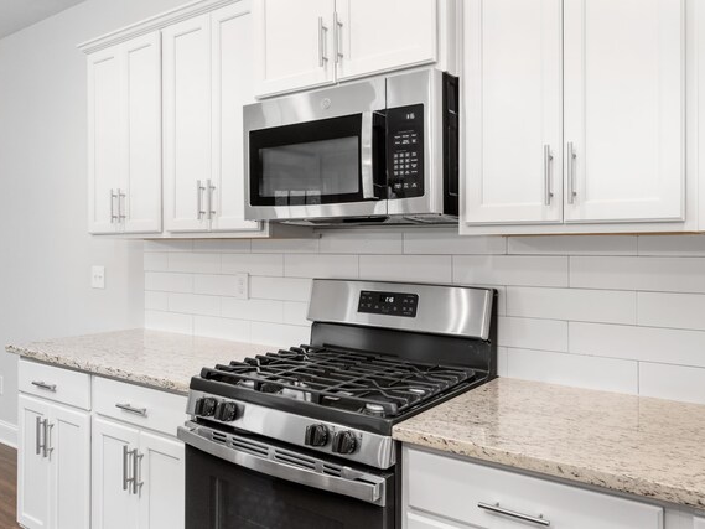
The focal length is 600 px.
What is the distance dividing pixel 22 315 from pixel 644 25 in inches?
152

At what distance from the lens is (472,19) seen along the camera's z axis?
1.69 m

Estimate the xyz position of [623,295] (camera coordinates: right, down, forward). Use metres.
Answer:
(0.79, 0.09, 1.73)

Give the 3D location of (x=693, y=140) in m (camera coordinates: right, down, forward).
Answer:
(0.79, -0.29, 1.37)

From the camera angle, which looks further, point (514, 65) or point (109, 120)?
point (109, 120)

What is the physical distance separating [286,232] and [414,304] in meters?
0.59

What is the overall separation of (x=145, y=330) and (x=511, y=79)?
2.22 meters

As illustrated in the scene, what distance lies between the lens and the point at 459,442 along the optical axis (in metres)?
1.32

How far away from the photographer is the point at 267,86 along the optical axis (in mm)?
2069

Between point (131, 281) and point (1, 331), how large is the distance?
1532 millimetres

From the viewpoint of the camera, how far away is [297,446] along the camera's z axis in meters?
1.57

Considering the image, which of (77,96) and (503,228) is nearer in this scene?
(503,228)

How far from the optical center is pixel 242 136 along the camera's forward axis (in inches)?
89.3

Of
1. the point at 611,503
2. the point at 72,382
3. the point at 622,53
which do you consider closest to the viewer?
the point at 611,503

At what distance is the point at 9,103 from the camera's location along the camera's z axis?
3.94m

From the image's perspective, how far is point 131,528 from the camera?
7.08ft

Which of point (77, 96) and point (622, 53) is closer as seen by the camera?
point (622, 53)

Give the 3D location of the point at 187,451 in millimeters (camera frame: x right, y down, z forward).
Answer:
(-505, 574, 1844)

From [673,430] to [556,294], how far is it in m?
0.55

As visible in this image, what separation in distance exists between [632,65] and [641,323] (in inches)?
28.4

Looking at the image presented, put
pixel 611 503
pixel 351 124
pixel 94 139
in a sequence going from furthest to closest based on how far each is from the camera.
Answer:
pixel 94 139
pixel 351 124
pixel 611 503

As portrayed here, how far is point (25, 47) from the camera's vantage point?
150 inches

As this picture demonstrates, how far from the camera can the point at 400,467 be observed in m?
1.44
